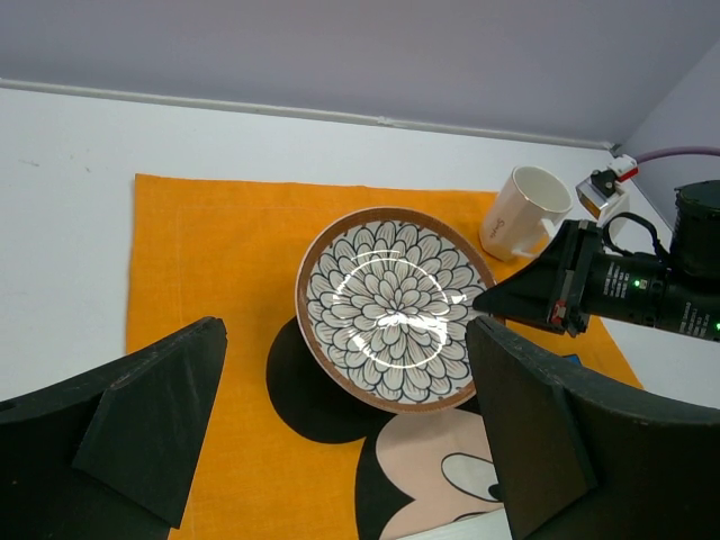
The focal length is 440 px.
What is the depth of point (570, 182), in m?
0.775
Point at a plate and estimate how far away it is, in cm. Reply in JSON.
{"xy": [390, 280], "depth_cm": 44.1}
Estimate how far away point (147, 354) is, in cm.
10.5
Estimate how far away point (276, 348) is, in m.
0.433
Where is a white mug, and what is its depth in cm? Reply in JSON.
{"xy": [538, 190], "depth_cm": 56.6}
